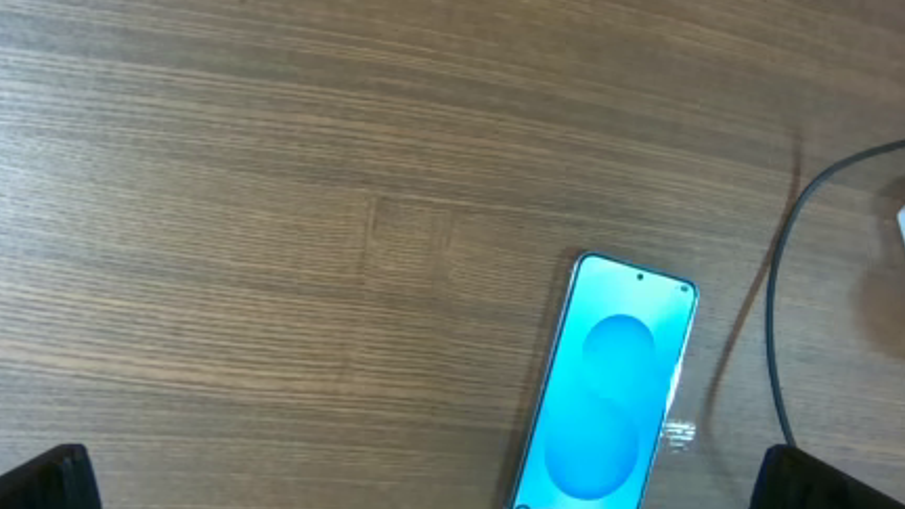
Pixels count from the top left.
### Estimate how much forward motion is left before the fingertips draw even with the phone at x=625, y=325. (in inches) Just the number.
8.6

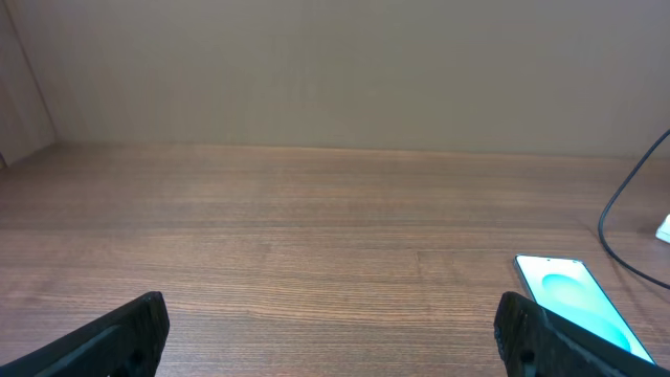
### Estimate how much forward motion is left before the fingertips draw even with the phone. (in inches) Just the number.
7.1

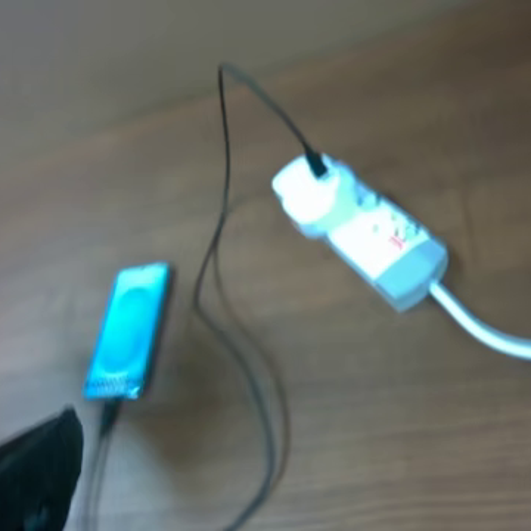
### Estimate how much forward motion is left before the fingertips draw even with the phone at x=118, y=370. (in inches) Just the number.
11.9

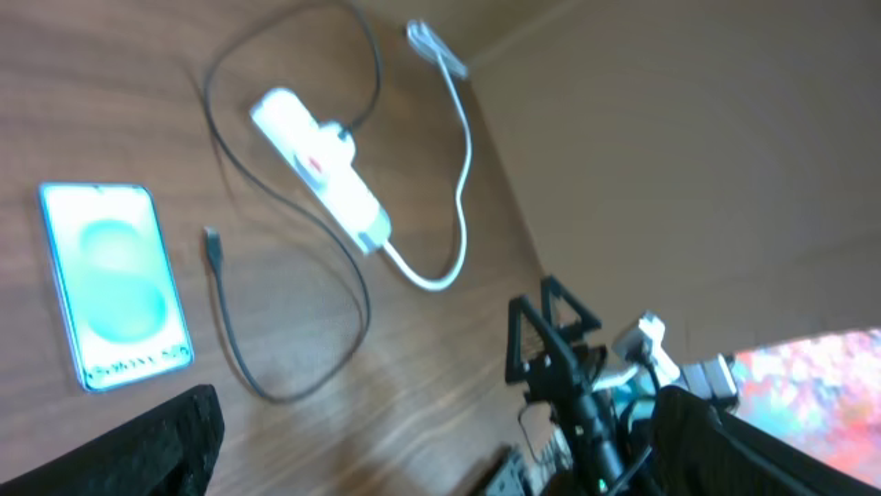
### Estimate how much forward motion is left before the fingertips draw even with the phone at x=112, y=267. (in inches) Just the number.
8.1

